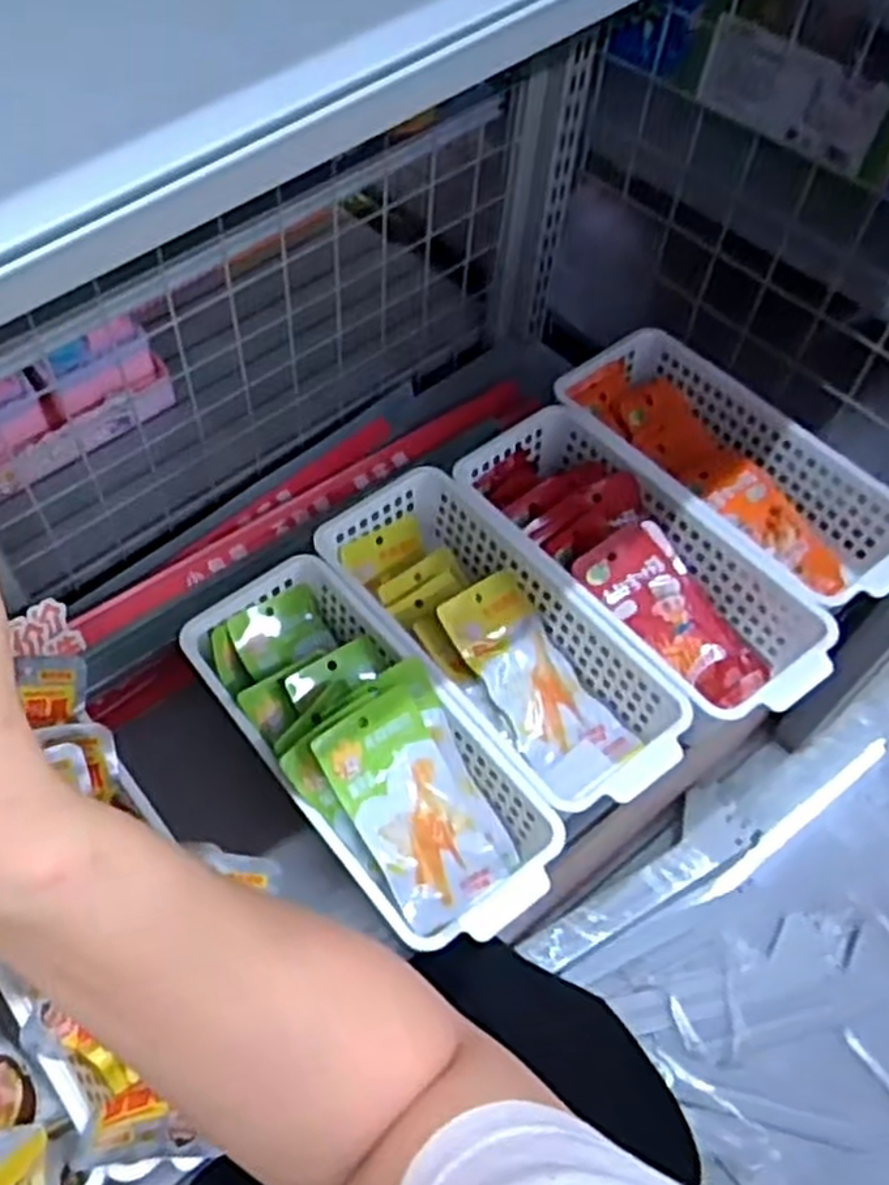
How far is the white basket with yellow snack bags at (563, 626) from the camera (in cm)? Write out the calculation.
Edge pixels: (376, 491), (650, 787)
Physical size: about 30.9 cm
Apparent size = sqrt((650 - 376)^2 + (787 - 491)^2) = 403 px
Focal length: about 940 px
Distance = focal length * physical size / apparent size = 940 * 30.9 / 403 = 72.1 cm
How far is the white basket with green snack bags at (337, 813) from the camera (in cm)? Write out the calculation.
Edge pixels: (249, 584), (512, 922)
Physical size: about 30.3 cm
Apparent size = sqrt((512 - 249)^2 + (922 - 584)^2) = 428 px
Distance = focal length * physical size / apparent size = 940 * 30.3 / 428 = 66.5 cm
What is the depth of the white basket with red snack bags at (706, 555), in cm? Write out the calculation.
Edge pixels: (516, 424), (802, 697)
Physical size: about 31.4 cm
Apparent size = sqrt((802 - 516)^2 + (697 - 424)^2) = 395 px
Distance = focal length * physical size / apparent size = 940 * 31.4 / 395 = 74.7 cm
